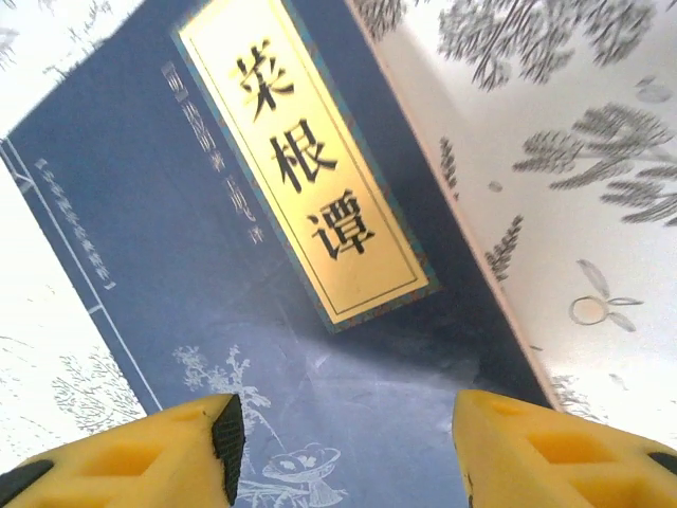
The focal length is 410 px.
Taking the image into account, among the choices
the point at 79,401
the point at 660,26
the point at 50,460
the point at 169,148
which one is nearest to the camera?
the point at 50,460

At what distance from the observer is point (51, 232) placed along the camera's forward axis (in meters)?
0.14

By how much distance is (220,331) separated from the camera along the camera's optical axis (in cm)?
13.3

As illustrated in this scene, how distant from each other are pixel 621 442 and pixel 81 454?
0.09 meters

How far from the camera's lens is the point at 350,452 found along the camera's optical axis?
135 mm

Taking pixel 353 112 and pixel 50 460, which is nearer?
pixel 50 460

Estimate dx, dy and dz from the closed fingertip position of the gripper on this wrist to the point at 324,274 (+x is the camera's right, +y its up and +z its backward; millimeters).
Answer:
(-6, 30, -26)

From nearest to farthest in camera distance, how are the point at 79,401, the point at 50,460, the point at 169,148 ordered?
the point at 50,460, the point at 169,148, the point at 79,401

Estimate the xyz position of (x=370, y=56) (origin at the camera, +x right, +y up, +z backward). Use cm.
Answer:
(0.7, 5.0, -10.4)

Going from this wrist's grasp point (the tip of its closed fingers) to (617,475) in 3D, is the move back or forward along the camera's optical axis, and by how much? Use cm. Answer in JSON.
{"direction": "back", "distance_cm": 3.6}

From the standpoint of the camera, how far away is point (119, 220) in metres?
0.13

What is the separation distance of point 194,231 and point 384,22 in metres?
0.08

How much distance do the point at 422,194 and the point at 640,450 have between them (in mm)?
69

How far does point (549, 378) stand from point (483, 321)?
0.03 m

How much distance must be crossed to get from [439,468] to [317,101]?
115 mm

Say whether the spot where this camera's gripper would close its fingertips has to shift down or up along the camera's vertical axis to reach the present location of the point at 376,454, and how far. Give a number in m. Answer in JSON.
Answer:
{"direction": "down", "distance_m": 0.030}

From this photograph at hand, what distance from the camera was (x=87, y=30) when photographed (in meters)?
0.13

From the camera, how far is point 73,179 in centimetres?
13.5

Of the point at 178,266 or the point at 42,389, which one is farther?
the point at 42,389

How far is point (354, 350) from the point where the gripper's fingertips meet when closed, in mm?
31

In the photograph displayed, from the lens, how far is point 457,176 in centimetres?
11.0

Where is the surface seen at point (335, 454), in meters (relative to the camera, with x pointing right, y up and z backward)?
(-0.002, -0.066, -0.135)

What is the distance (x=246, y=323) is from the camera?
130mm

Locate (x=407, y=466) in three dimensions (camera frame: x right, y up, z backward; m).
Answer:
(0.021, -0.068, -0.132)

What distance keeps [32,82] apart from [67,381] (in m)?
0.12

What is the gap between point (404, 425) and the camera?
0.13 meters
